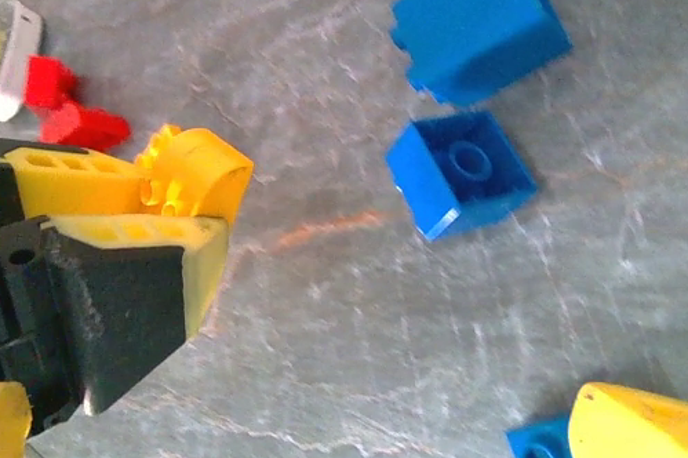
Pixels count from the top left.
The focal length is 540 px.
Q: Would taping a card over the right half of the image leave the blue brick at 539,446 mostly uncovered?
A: no
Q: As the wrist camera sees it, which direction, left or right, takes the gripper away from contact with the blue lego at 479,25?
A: left
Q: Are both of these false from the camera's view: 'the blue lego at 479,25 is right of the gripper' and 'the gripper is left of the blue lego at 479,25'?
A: no
